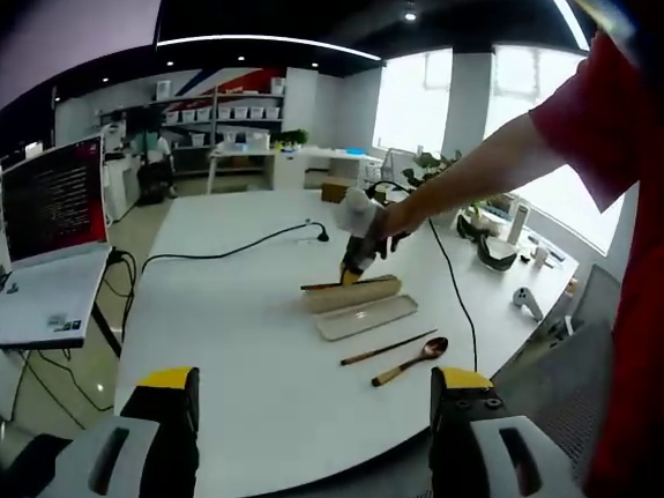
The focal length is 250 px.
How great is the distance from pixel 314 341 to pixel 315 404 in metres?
0.127

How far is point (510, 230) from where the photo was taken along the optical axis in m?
1.072

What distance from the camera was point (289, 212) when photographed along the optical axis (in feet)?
3.178

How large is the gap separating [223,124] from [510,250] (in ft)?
19.198

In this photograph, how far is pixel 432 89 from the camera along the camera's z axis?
3.088 meters

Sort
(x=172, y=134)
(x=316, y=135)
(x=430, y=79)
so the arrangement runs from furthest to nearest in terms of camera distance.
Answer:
(x=316, y=135) > (x=172, y=134) > (x=430, y=79)

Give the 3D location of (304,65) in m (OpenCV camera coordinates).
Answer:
(-0.672, -4.746, 4.979)

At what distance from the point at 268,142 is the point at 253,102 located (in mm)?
2732

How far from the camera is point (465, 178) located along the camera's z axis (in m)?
0.320

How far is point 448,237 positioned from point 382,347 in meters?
0.731

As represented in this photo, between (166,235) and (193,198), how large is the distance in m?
0.428

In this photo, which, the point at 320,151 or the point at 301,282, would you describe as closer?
the point at 301,282

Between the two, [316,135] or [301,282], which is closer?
[301,282]

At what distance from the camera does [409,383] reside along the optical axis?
1.136 feet

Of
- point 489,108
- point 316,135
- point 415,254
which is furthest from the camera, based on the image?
point 316,135

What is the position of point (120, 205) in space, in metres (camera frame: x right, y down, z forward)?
(-3.204, -0.714, 2.645)

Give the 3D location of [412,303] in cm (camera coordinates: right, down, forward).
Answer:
(18.8, 12.5, 53.8)

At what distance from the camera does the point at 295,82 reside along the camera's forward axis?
500.0cm

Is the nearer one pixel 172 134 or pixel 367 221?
pixel 367 221

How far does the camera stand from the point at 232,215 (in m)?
0.885

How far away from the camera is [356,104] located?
5035 millimetres

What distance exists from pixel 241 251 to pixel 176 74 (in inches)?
259.69

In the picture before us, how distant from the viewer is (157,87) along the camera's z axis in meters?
3.817
